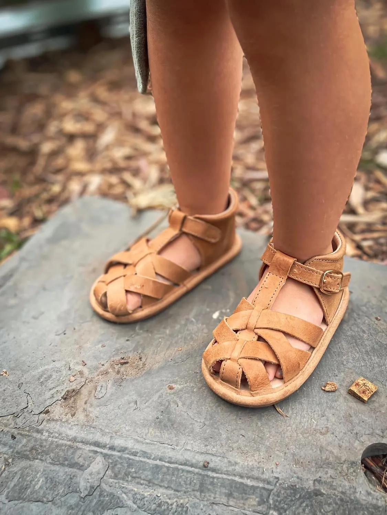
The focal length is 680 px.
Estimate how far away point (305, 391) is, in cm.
44.2
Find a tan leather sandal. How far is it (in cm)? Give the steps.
Location: (273, 331)
Opposite edges: (223, 397), (344, 240)
Size in the image = √((344 − 223)² + (397 − 240)²) = 198 px
Real size ≈ 12.9 cm
Depth = focal length × real size / size in the image = 680 × 12.9 / 198 = 44.3 cm
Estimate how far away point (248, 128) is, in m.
0.868
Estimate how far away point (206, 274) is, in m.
0.534
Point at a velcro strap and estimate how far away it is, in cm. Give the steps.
Location: (313, 275)
Opposite edges: (262, 255), (346, 286)
Size in the image = √((346 − 262)² + (286 − 255)²) = 90 px
Real size ≈ 5.8 cm
Depth = focal length × real size / size in the image = 680 × 5.8 / 90 = 43.8 cm
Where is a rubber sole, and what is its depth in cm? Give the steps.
Location: (172, 294)
Opposite edges: (107, 320), (241, 249)
Size in the image = √((241 − 107)² + (320 − 249)²) = 152 px
Real size ≈ 11.5 cm
Depth = focal length × real size / size in the image = 680 × 11.5 / 152 = 51.4 cm
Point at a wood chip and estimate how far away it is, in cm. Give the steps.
Location: (357, 197)
Opposite edges: (357, 181), (358, 214)
Size in the image = √((358 − 357)² + (214 − 181)²) = 33 px
Real size ≈ 3.4 cm
Depth = focal length × real size / size in the image = 680 × 3.4 / 33 = 70.1 cm
